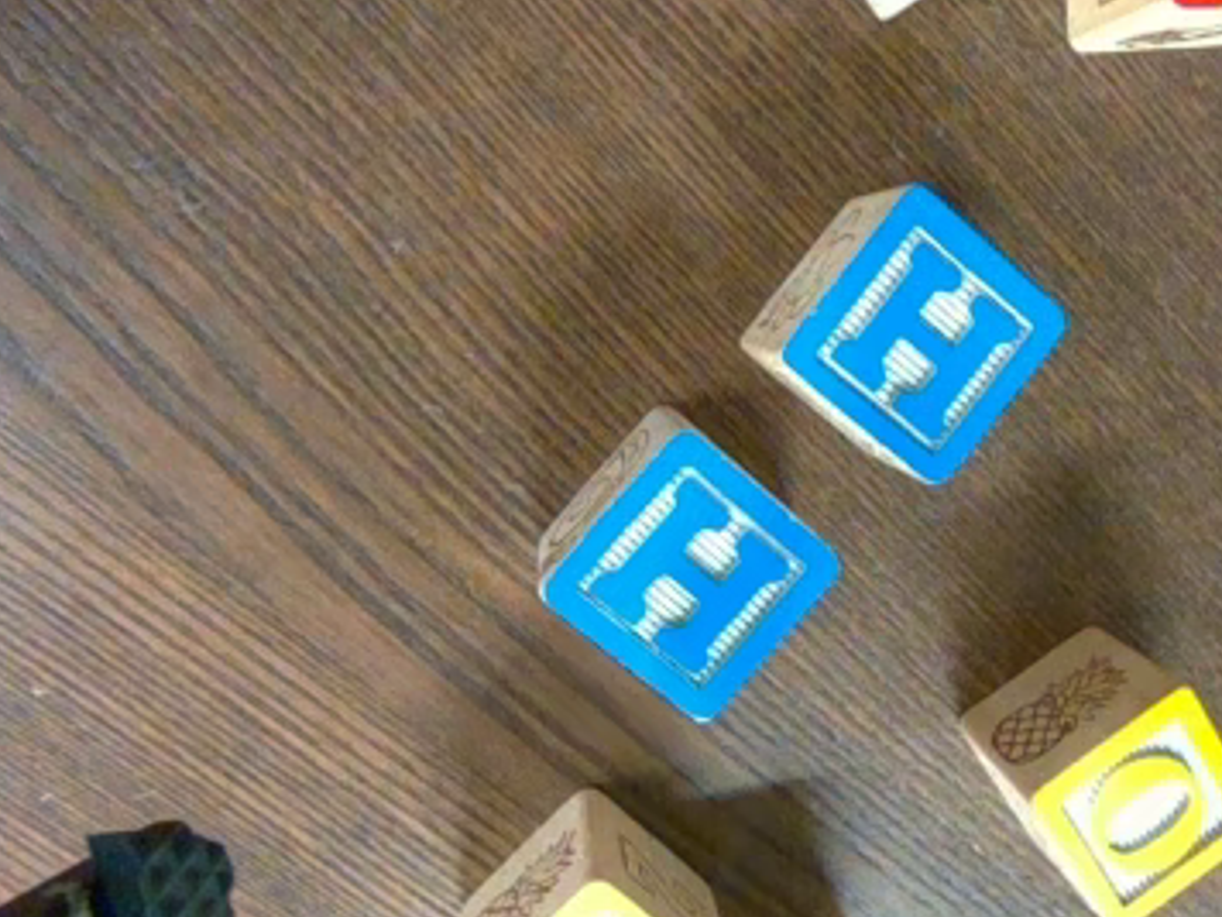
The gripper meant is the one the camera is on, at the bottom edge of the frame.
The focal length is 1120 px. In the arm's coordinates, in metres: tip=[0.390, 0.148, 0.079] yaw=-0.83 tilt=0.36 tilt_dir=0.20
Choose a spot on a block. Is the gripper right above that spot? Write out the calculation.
Block: at (907, 331)
Where the gripper would land: (688, 673)
Gap right in the image: about 0.030 m
Gap up in the image: about 0.046 m
Image right, in the arm's axes = (cos(yaw), sin(yaw)) = (cos(-0.83), sin(-0.83)) = (0.675, -0.738)
Image up, in the arm's axes = (-sin(yaw), cos(yaw)) = (0.738, 0.675)
Move = gap right * image right + gap up * image up = 0.030 * (0.675, -0.738) + 0.046 * (0.738, 0.675) = (0.054, 0.009) m
Goal = tip + move = (0.390, 0.148) + (0.054, 0.009) = (0.444, 0.157) m
Length of the move = sqrt(0.054^2 + 0.009^2) = 0.055 m
Lined up (within 0.02 m)? 0.055 >= 0.02, so no
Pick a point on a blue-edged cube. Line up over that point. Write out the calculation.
Blue-edged cube: at (688, 571)
Where the gripper would land: (688, 673)
Gap right in the image: about 0.000 m
Gap up in the image: about 0.013 m
Image right, in the arm's axes = (cos(yaw), sin(yaw)) = (cos(-0.83), sin(-0.83)) = (0.675, -0.738)
Image up, in the arm's axes = (-sin(yaw), cos(yaw)) = (0.738, 0.675)
Move = gap right * image right + gap up * image up = 0.000 * (0.675, -0.738) + 0.013 * (0.738, 0.675) = (0.010, 0.009) m
Goal = tip + move = (0.390, 0.148) + (0.010, 0.009) = (0.400, 0.157) m
Length of the move = sqrt(0.010^2 + 0.009^2) = 0.013 m
Lined up before the move (within 0.02 m)? 0.013 < 0.02, so yes
